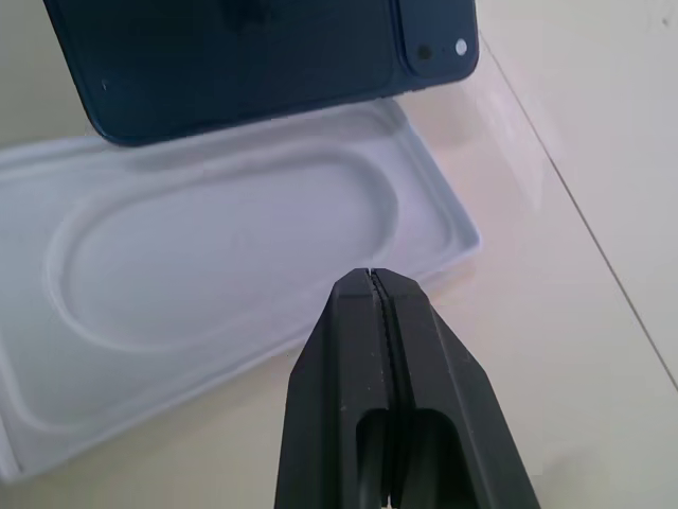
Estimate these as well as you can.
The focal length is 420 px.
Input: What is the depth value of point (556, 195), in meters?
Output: 0.249 m.
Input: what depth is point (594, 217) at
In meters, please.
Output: 0.255 m.
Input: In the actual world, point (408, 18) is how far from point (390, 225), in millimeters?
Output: 88 mm.
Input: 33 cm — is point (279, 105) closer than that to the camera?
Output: Yes.
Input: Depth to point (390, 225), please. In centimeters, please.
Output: 18.6 cm.
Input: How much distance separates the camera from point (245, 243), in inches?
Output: 6.3 in.
